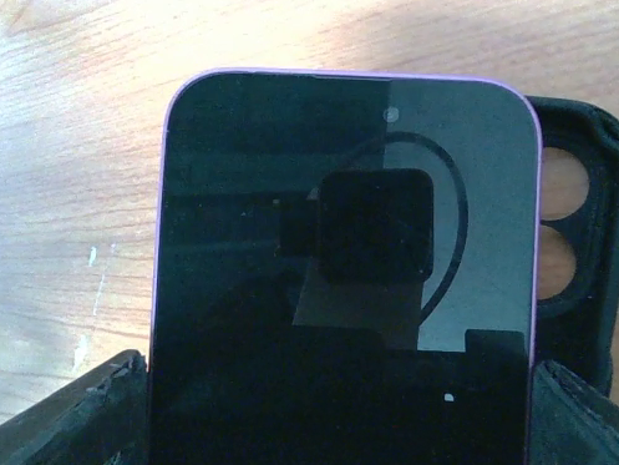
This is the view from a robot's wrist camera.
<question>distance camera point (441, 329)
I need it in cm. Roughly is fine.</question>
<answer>Looks like 9 cm.</answer>
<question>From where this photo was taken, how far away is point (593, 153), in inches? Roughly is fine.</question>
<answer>Roughly 4 in.</answer>
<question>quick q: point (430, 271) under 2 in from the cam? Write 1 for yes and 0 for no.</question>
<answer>0</answer>
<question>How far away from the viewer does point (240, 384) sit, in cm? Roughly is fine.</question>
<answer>I'd estimate 9 cm.</answer>
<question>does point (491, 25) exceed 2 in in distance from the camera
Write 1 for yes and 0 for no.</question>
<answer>1</answer>
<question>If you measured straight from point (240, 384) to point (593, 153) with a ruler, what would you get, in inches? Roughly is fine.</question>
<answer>Around 3 in.</answer>
